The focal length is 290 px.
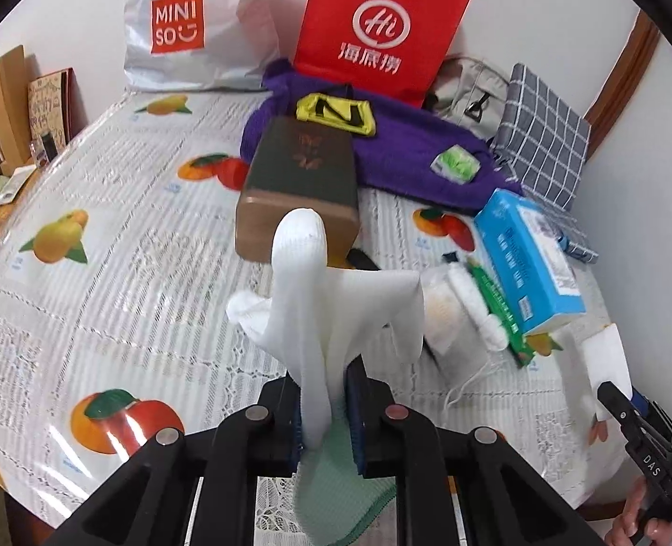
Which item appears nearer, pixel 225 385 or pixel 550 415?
pixel 225 385

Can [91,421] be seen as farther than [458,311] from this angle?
No

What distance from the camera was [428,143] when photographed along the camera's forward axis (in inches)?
16.20

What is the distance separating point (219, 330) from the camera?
177 mm

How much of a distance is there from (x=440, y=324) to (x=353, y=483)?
161 millimetres

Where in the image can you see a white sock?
(314, 295)

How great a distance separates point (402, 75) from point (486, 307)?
1.241 ft

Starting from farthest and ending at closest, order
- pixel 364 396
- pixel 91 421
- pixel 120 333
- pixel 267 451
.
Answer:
pixel 120 333 > pixel 91 421 > pixel 364 396 > pixel 267 451

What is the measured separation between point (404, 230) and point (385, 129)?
0.207m

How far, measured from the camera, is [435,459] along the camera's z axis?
5.5 centimetres

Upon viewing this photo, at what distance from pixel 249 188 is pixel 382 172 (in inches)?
6.32

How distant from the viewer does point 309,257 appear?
0.091m

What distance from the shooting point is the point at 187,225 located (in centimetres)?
21.5

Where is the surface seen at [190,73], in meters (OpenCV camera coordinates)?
(-0.203, -0.287, 0.304)

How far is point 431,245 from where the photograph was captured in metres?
0.284

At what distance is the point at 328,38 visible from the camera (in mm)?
337

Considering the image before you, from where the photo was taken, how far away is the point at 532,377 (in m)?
0.229

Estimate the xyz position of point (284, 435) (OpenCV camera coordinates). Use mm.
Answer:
(-14, 43, 68)

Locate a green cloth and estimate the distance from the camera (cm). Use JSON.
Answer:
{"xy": [342, 508], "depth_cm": 9.0}
